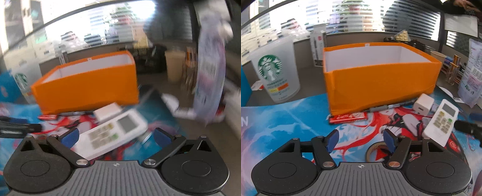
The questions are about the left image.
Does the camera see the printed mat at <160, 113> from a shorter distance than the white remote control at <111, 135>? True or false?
false
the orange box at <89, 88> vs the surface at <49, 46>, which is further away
the surface at <49, 46>
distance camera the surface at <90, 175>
about 4.4 centimetres
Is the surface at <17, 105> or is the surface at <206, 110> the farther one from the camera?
the surface at <17, 105>
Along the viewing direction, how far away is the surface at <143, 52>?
about 48.1 centimetres
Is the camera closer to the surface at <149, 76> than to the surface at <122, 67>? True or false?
false
